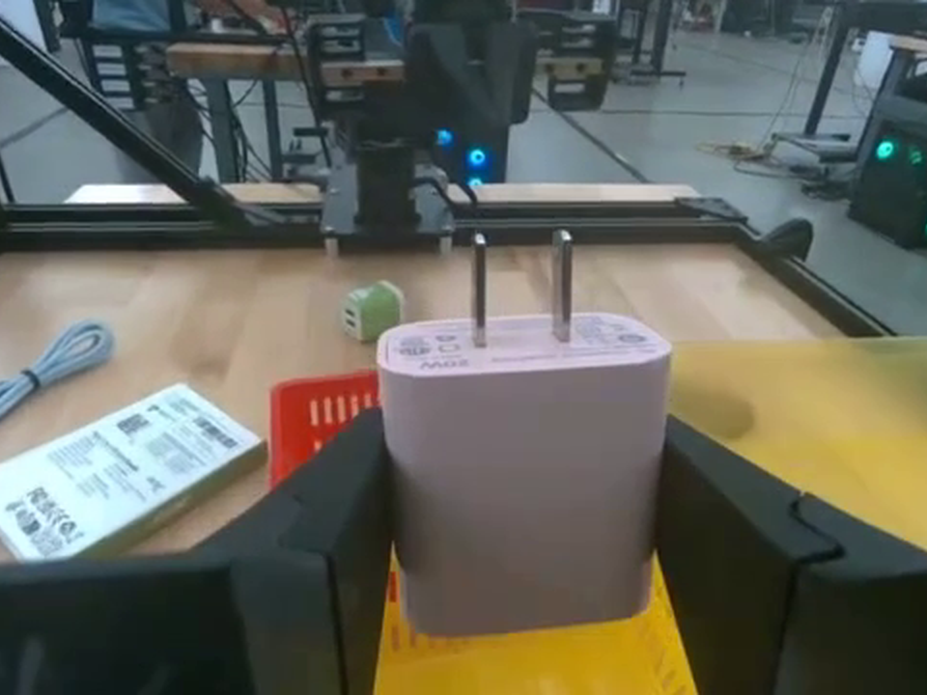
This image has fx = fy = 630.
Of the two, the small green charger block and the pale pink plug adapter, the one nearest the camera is the pale pink plug adapter.
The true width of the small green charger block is 4 cm.
